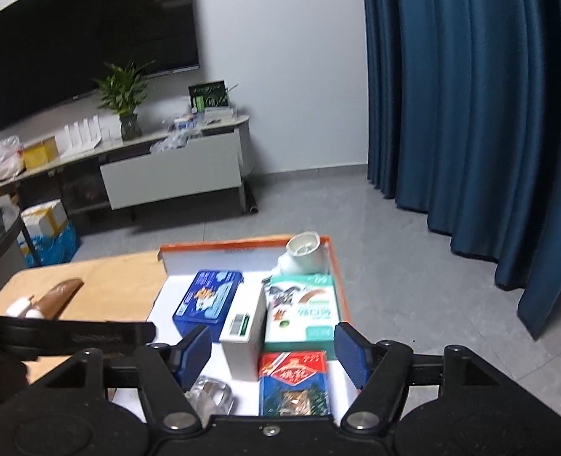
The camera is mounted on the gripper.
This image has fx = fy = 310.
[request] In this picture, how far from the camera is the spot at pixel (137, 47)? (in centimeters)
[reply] Around 128.3 cm
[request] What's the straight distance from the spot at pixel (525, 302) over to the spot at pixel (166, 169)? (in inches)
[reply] Around 55.2 in
